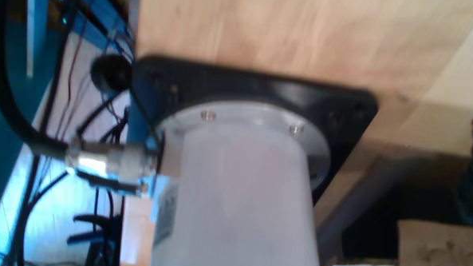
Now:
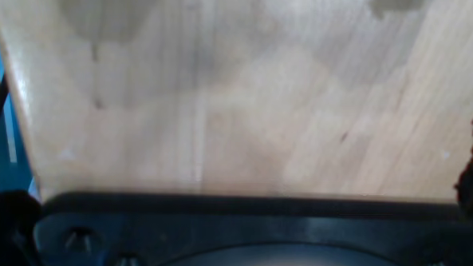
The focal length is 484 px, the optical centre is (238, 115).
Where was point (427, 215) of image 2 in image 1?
[324, 87]
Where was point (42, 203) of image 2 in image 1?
[138, 58]
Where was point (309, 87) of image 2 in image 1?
[271, 14]
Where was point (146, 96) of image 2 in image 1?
[198, 10]
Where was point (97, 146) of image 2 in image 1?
[171, 33]
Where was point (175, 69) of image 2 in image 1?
out of view
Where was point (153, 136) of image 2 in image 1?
[198, 31]
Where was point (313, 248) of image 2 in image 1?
[267, 98]
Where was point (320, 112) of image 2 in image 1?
[275, 27]
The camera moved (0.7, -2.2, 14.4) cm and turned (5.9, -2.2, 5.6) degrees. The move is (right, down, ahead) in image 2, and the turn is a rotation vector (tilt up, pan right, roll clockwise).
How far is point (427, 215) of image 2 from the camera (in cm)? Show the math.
Match in image 1: (324, 87)
Lens distortion: small
Corrected for the turn = (324, 87) rotated by (-5.9, 2.2, -5.6) degrees = (342, 128)
Disparity in y = 128 - 215 = -87 px
Pixels from centre = 128 - 115 = 13 px
Depth = (focal length * move down - pixels from centre * move ahead) / disparity = (484 * (-2.2) - 13 * 14.4) / (-87) = (-1064.8 - 187.2) / (-87) = -1252 / (-87) = 14.4 cm
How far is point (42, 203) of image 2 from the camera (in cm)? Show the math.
Match in image 1: (138, 58)
Lens distortion: small
Corrected for the turn = (138, 58) rotated by (-5.9, 2.2, -5.6) degrees = (155, 117)
Disparity in x = 155 - 42 = 113 px
Pixels from centre = 155 - 238 = -83 px
Depth = (focal length * move right - pixels from centre * move ahead) / disparity = (484 * 0.7 - (-83) * 14.4) / 113 = (338.8 - (-1195.2)) / 113 = 1534 / 113 = 13.6 cm
